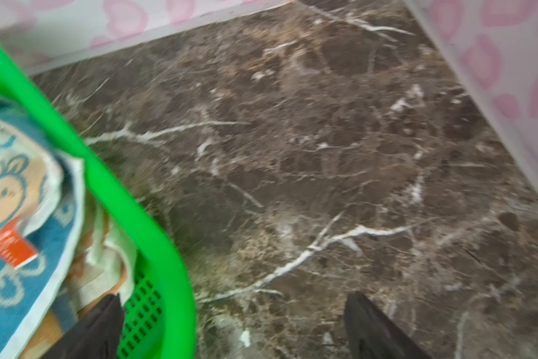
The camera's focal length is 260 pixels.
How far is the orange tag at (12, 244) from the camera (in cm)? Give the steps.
Physical size ≈ 3.0 cm
Edges: (2, 227), (23, 264)
Apparent size = √((23 - 2)² + (264 - 227)²) = 43 px
Depth = focal length × physical size / apparent size = 260 × 3.0 / 43 = 18.1 cm
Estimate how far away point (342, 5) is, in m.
0.343
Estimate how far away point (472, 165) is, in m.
0.255
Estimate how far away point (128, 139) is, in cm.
30.1
